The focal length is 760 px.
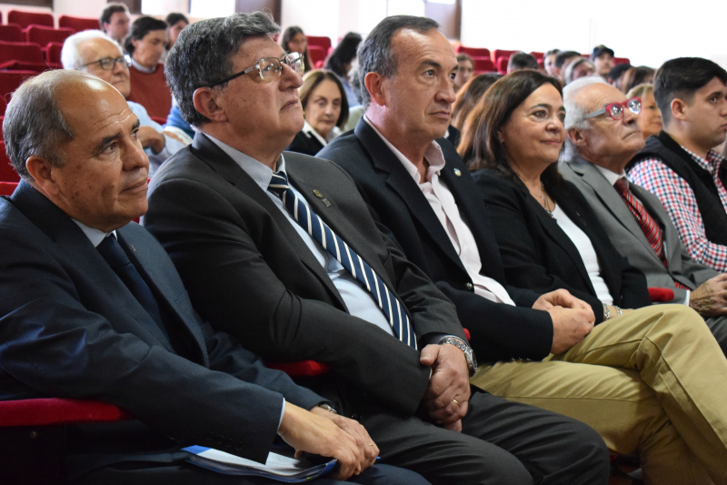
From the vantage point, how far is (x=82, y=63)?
124 inches

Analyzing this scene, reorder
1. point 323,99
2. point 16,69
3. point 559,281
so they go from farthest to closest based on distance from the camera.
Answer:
point 16,69 > point 323,99 > point 559,281

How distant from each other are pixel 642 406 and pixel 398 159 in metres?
0.86

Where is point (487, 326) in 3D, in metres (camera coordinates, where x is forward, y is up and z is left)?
(1.82, -0.20, -0.30)

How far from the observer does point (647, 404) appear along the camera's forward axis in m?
1.72

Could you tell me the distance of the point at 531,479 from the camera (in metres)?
1.45

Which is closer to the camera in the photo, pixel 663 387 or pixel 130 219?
pixel 130 219

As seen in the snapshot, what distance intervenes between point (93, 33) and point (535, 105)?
1983 mm

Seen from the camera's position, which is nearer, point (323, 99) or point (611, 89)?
point (611, 89)

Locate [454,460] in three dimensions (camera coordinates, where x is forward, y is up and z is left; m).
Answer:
(1.39, -0.40, -0.17)

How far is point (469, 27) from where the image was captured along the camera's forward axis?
1214 cm

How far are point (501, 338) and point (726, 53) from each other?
9.98 m

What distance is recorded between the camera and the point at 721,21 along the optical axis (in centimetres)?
1024

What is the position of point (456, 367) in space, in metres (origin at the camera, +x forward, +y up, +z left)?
(1.58, -0.26, -0.19)

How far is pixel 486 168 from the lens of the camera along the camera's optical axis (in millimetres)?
2243

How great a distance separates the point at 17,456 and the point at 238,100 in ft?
2.76

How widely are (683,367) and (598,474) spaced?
31cm

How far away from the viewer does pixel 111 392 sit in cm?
113

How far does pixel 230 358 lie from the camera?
1401 mm

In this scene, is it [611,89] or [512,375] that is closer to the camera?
[512,375]

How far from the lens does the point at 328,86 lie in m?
3.87

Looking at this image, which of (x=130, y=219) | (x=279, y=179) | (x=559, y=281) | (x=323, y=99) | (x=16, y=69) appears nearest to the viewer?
(x=130, y=219)

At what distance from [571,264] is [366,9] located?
9828mm
